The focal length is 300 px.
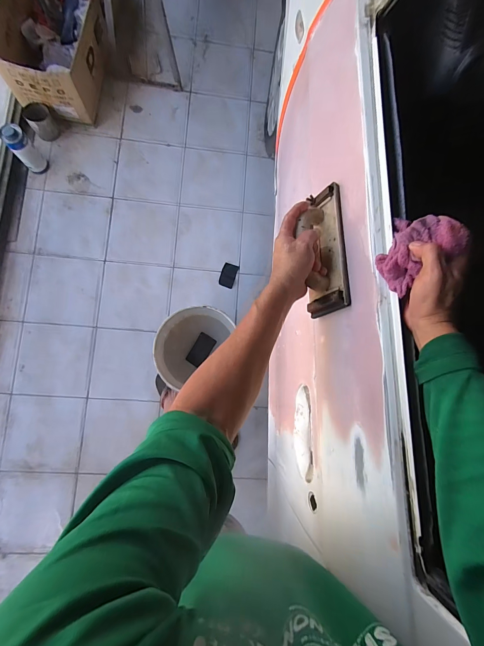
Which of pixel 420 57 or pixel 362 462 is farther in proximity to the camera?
pixel 420 57

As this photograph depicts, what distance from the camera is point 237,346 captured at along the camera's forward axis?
0.397 m

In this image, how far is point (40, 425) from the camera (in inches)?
53.36

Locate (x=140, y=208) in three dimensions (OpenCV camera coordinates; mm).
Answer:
(-474, -534, 1408)

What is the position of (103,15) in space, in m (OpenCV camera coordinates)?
(-0.587, -1.299, 1.275)

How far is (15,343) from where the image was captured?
1297mm

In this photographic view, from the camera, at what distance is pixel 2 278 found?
1.306m

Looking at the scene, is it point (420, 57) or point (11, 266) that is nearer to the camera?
point (420, 57)

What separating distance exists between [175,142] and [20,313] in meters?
1.060

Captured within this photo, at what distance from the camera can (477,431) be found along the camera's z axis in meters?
0.290

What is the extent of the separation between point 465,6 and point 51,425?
1.812 metres

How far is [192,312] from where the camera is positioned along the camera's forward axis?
42.54 inches

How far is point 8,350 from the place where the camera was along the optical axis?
4.236 feet

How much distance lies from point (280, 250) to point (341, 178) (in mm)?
196

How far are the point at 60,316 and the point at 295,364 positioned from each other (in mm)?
1150

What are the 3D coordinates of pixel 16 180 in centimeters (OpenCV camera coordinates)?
(-99.6, -63.0, 133.3)

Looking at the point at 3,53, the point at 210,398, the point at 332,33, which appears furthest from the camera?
the point at 3,53

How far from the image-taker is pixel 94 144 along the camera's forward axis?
142.1 centimetres

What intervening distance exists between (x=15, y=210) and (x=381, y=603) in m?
1.738

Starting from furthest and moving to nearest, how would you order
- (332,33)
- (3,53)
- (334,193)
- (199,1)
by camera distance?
(199,1) > (3,53) > (332,33) > (334,193)

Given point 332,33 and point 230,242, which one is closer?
point 332,33

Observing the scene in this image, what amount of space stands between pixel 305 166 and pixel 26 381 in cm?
140.4

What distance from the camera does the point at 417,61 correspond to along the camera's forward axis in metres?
0.561
